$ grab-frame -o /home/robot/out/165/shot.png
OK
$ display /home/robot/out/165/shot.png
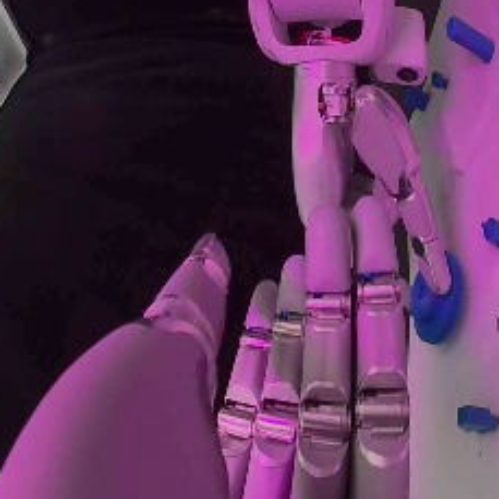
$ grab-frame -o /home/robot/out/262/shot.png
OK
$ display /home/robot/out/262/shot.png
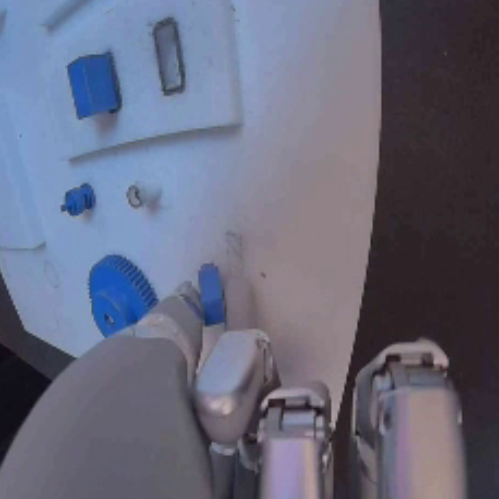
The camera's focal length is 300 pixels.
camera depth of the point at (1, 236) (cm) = 21.9
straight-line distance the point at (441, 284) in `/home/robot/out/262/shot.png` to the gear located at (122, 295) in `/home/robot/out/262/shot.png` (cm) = 16.8
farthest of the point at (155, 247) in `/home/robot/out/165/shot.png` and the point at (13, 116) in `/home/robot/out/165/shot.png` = point at (13, 116) in `/home/robot/out/165/shot.png`
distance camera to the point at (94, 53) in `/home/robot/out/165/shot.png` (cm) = 128.0
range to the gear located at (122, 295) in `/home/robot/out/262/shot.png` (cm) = 17.0
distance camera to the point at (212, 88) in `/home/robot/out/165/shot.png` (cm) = 103.2
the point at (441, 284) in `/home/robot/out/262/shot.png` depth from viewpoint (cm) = 11.1
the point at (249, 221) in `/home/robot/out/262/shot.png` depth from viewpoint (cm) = 13.6
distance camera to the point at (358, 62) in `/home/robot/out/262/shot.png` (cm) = 9.9
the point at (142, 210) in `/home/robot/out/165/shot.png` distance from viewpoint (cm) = 82.1
